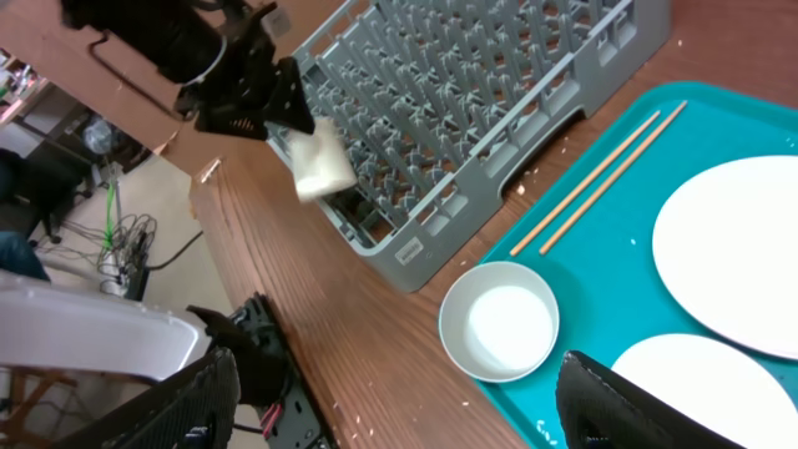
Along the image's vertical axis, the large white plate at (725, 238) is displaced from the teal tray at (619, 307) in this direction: up.
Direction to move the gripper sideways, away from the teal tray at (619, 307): left.
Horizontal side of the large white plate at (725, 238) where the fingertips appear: left
